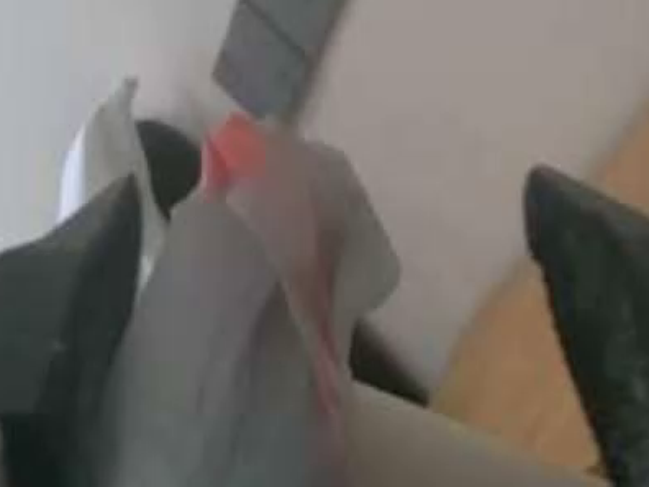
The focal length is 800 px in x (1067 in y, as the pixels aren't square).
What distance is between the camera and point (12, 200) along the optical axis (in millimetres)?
1084

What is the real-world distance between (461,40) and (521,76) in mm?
55

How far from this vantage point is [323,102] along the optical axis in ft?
2.564

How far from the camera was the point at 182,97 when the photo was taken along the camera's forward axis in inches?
33.84

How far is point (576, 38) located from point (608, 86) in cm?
3.9

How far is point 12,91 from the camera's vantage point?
3.226 ft

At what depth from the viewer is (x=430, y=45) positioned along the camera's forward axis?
0.702 metres

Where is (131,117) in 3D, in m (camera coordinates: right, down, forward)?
(-0.211, -0.103, 0.854)

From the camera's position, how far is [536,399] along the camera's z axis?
510mm

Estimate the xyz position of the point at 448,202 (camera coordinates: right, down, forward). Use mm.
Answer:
(115, -30, 766)

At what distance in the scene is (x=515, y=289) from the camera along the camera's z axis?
0.724 metres

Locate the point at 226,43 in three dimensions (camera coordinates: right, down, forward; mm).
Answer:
(-101, -152, 801)

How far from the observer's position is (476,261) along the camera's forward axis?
781mm

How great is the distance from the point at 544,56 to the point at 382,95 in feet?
0.501

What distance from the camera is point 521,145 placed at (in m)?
0.706

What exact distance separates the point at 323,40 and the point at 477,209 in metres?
0.186
